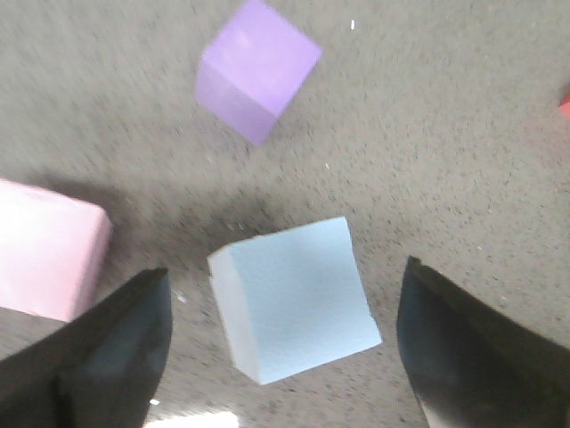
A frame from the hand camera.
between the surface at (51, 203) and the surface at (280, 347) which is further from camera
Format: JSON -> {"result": "surface at (51, 203)"}
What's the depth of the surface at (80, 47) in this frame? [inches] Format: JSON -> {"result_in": 12}
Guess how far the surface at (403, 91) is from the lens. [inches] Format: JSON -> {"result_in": 15}
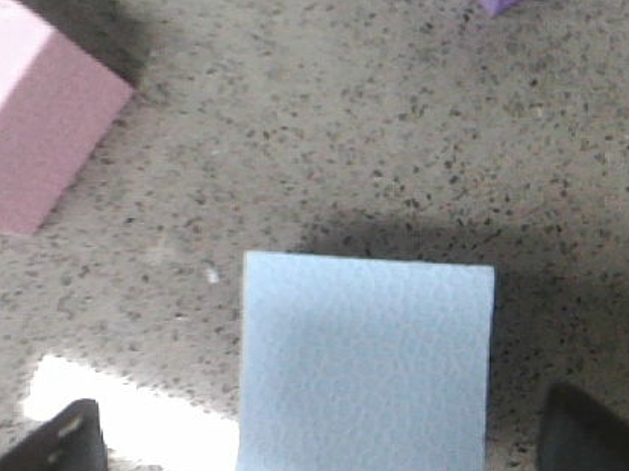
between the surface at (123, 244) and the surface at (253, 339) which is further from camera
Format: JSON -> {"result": "surface at (123, 244)"}
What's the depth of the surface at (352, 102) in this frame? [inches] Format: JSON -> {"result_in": 9}
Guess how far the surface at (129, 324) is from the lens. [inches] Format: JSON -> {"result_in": 10}
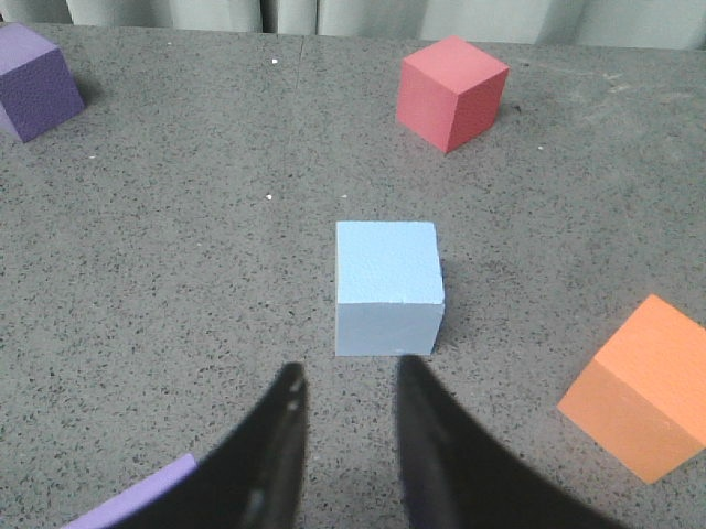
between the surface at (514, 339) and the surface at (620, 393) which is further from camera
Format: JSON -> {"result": "surface at (514, 339)"}
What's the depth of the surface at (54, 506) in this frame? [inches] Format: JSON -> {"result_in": 11}
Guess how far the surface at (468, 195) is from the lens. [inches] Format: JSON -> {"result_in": 17}
